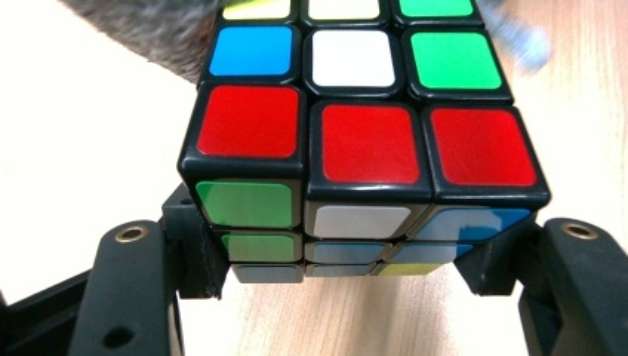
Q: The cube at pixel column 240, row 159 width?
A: 2.2 centimeters
